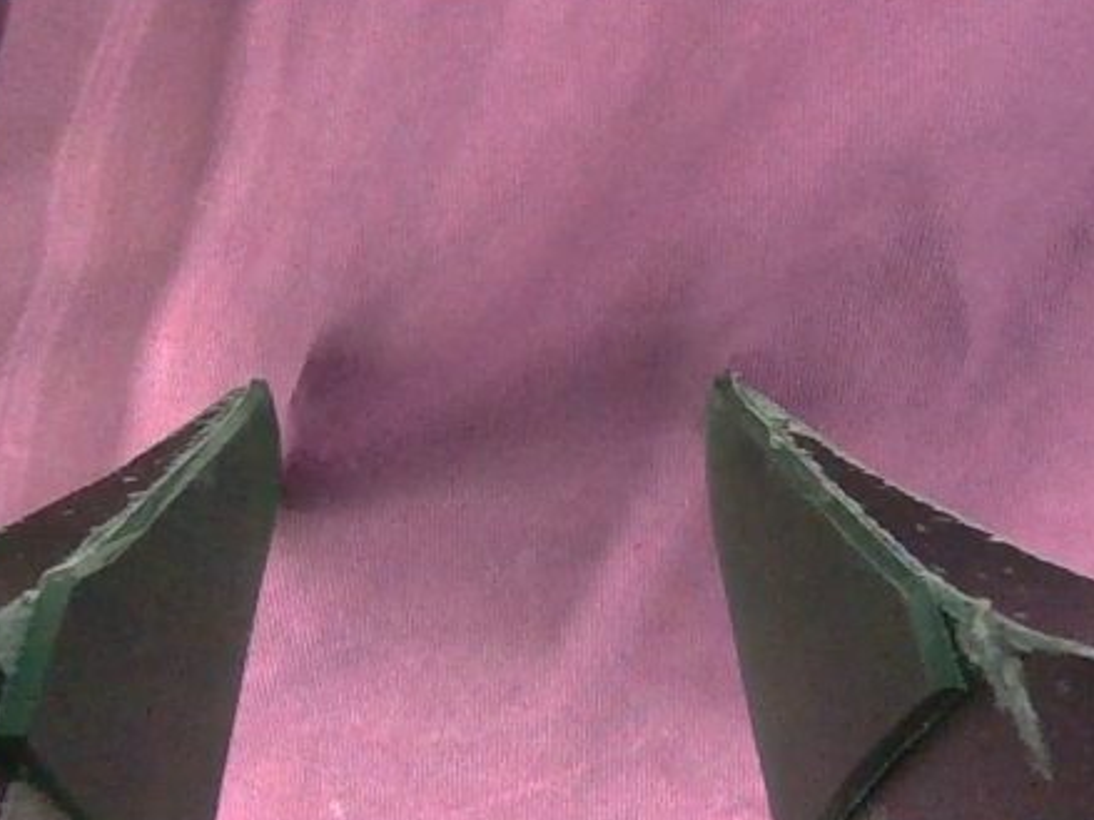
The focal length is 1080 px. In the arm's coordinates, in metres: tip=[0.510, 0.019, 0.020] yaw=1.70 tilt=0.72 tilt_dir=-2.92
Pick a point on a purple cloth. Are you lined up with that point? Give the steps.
Purple cloth: at (913, 48)
Going straight down, the gripper lands at: (494, 392)
Gap right in the picture ~ 0.056 m
Gap up in the picture ~ 0.049 m
Picture right, in the arm's axes = (cos(yaw), sin(yaw)) = (cos(1.70), sin(1.70)) = (-0.129, 0.992)
Picture up, in the arm's axes = (-sin(yaw), cos(yaw)) = (-0.992, -0.129)
Move = gap right * picture right + gap up * picture up = 0.056 * (-0.129, 0.992) + 0.049 * (-0.992, -0.129) = (-0.056, 0.049) m
Target = tip + move = (0.510, 0.019) + (-0.056, 0.049) = (0.454, 0.068) m
Length of the move = sqrt((-0.056)**2 + 0.049**2) = 0.074 m
Lined up (within 0.02 m)? 0.074 >= 0.02, so no
